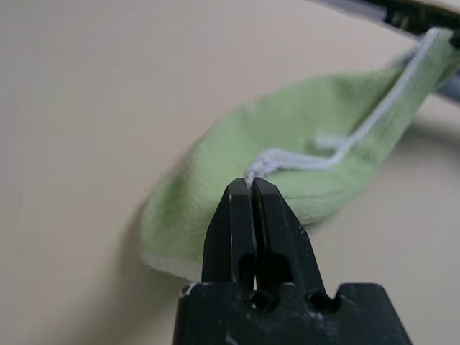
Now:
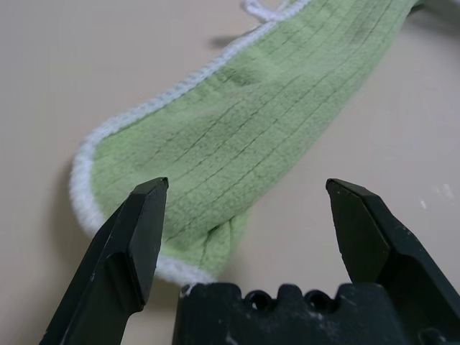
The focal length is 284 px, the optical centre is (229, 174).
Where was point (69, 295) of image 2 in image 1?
on the gripper
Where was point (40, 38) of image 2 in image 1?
[149, 149]
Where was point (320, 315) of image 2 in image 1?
on the gripper
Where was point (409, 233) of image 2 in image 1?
on the gripper
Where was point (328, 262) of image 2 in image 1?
out of view
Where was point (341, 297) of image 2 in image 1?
on the gripper
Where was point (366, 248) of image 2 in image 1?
on the gripper
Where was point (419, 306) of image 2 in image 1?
on the gripper
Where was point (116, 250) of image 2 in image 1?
on the gripper
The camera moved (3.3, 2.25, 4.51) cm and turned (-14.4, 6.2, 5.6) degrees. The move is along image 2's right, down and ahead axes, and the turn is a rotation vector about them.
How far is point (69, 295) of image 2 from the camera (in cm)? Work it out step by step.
Same point in image 1: it moves with the camera, so can't triangulate
Depth by eye ≈ 6.3 cm
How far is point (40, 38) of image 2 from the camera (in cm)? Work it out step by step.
Same point in image 1: (149, 149)
Lens distortion: small
Corrected for the turn = (149, 149) rotated by (14.4, -6.2, -5.6) degrees = (103, 82)
Disparity in x = 103 − 40 = 63 px
Pixels from centre = 103 − 229 = -126 px
Depth = (focal length × move right − pixels from centre × move ahead) / disparity = (284 × 3.3 − (-126) × 4.51) / 63 = (937.2 − (-568.26)) / 63 = 1505.46 / 63 = 23.9 cm
